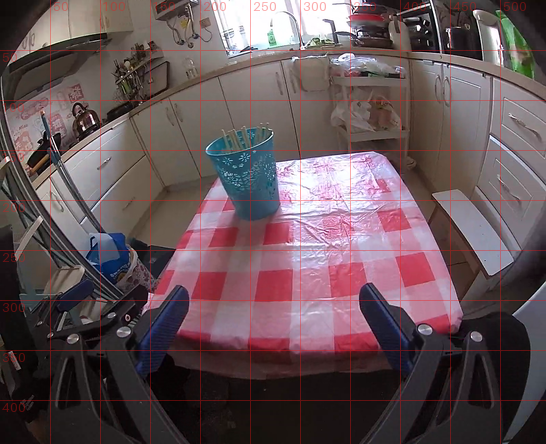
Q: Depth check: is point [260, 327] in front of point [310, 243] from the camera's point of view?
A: yes
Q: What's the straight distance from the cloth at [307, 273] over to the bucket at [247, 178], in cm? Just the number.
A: 18.9
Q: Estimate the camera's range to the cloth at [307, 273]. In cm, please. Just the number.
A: 31.1
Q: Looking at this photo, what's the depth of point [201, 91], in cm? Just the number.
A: 101.1
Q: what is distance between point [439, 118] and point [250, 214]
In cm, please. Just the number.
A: 100.0
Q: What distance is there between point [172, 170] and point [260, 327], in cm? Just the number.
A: 152.3
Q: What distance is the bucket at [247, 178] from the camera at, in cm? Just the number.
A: 35.6
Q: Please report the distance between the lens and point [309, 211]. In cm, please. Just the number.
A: 41.6
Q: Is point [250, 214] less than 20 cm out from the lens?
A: no
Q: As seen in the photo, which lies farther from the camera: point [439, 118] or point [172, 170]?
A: point [172, 170]
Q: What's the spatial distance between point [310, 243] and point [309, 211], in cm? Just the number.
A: 8.4
